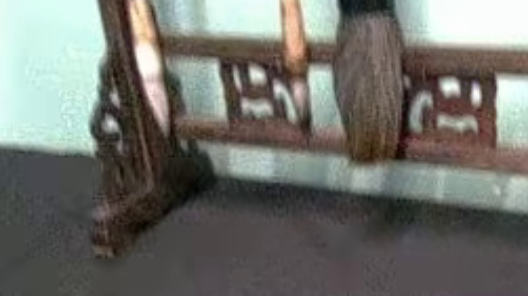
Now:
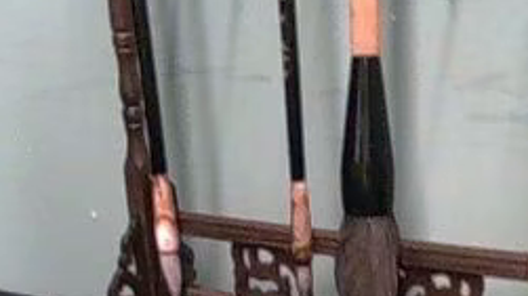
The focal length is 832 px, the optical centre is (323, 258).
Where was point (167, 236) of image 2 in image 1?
[148, 59]
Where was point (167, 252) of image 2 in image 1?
[150, 78]
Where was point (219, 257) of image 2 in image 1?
[208, 80]
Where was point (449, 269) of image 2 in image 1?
[458, 72]
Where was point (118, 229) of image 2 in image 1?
[95, 56]
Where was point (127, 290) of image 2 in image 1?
[111, 122]
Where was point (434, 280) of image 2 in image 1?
[442, 86]
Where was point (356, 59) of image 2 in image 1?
out of view
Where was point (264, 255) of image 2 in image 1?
[255, 73]
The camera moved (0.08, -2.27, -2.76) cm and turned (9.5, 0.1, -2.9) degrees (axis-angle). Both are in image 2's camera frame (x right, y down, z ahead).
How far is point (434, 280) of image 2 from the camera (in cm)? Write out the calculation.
Match in image 1: (442, 86)
Lens distortion: small
Without the rotation = (442, 86) rotated by (-9.5, -0.1, 2.9) degrees = (443, 232)
Parallax in y = 232 - 280 = -48 px
Pixels from centre = 232 - 258 = -26 px
Depth = (focal length * move down - pixels from centre * move ahead) / parallax = (832 * (-2.27) - (-26) * (-2.76)) / (-48) = (-1888.64 - 71.76) / (-48) = -1960.4 / (-48) = 40.8 cm
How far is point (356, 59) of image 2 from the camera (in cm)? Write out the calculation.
Match in image 1: out of view, so can't triangulate
Estimated depth ~ 36.1 cm
